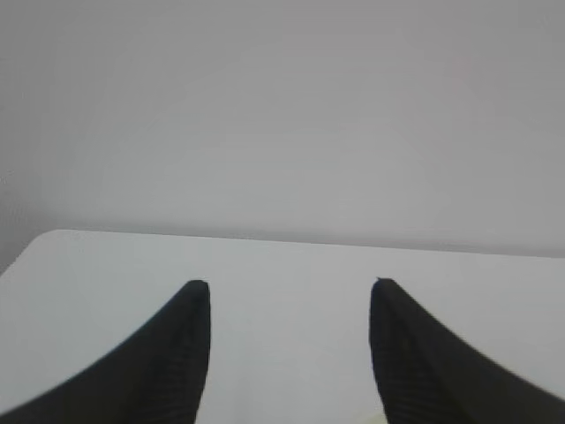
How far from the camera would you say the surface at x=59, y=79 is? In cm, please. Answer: ~48.1 centimeters
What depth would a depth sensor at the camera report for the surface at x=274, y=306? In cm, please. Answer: ~47.0 centimeters
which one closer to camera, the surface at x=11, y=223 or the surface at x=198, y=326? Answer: the surface at x=198, y=326
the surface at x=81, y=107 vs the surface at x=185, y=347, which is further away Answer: the surface at x=81, y=107
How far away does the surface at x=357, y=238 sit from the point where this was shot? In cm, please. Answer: ~60.0 centimeters
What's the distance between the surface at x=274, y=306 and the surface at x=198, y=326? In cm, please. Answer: ~37.9 centimeters
